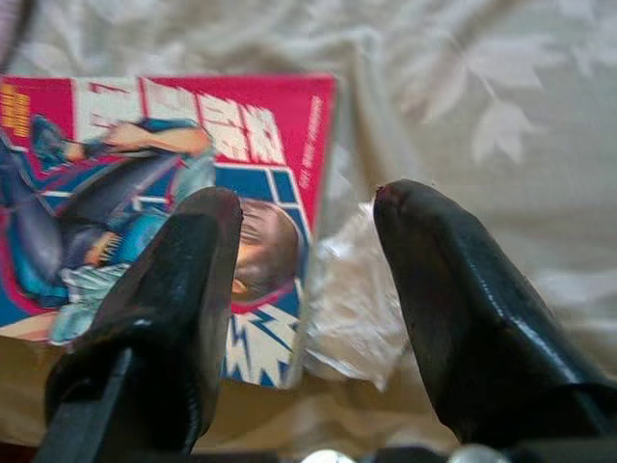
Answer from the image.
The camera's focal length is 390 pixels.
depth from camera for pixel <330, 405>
It's roughly 6.8 in from the lens.

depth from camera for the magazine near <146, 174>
It's roughly 7.7 in from the lens.

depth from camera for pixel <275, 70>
It's roughly 8.2 in from the lens.

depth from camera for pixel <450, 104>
It's roughly 7.4 in from the lens.

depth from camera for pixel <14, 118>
It's roughly 8.7 in from the lens.

